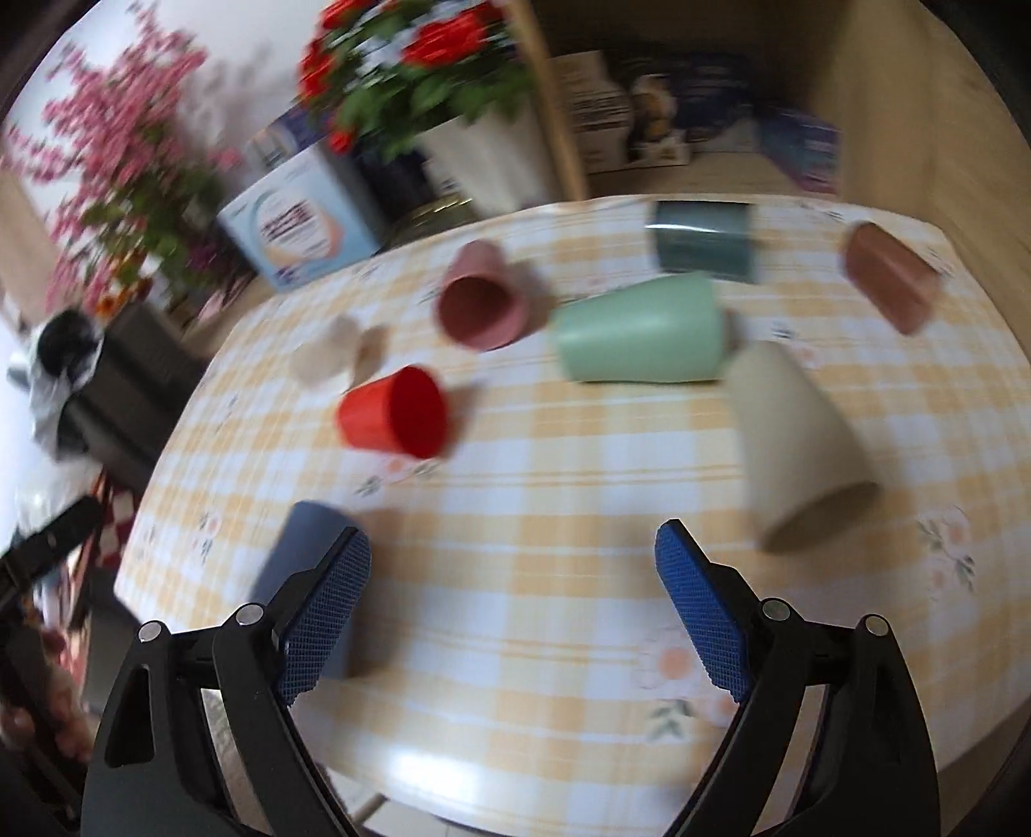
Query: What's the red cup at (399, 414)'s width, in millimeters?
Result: Roughly 54 mm.
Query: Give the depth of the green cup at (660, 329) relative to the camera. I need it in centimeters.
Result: Roughly 21.3 cm.
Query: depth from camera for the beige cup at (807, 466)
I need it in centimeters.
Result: Roughly 13.3 cm.
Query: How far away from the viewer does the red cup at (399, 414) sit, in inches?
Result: Roughly 9.9 in.
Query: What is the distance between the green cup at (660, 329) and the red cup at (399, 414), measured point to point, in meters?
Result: Roughly 0.170 m.
